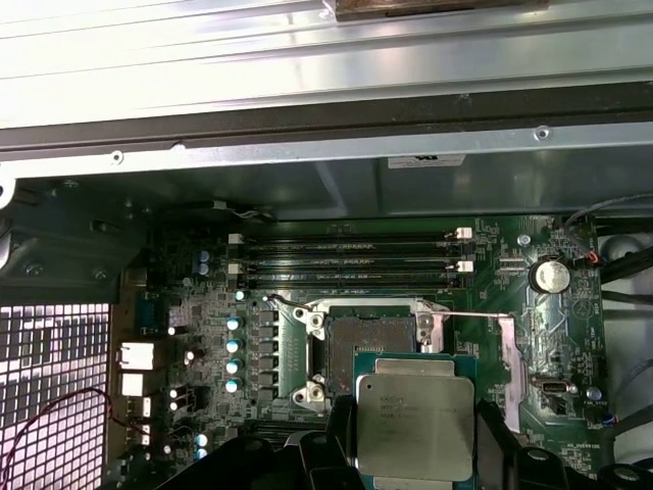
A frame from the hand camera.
1. Compared to the point at (374, 112), how much farther from the lens is the point at (371, 313)?
0.140m
2. How far off is the point at (233, 333) from the green motherboard near (205, 307)?
0.027m
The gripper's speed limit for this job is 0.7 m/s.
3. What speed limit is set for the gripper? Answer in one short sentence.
The gripper's speed limit is 0.7 m/s.
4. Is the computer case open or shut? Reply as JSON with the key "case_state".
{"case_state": "open"}
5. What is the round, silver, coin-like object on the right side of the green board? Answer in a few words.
A coin cell battery
6. Out of the point at (428, 411) and the green motherboard near (205, 307), which is closer in?
The point at (428, 411)
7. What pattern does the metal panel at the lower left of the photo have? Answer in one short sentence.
It has a grid of openings, like a mesh.
